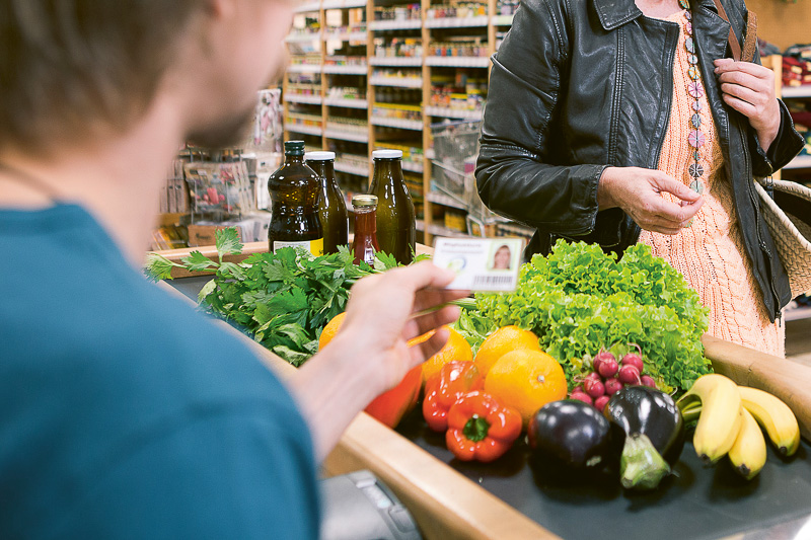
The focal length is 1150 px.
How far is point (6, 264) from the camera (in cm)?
80.7
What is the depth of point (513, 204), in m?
1.756
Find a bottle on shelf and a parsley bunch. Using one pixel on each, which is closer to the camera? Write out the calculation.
Bottle on shelf: at (295, 204), depth: about 176.3 cm
Parsley bunch: at (275, 291), depth: about 159.5 cm
Depths: 159.5 < 176.3
Closer to the camera: parsley bunch
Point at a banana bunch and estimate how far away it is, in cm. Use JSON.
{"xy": [738, 423], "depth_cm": 124.9}
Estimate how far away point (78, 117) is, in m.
0.853
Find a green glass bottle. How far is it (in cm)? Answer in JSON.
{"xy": [393, 207], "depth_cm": 186.9}
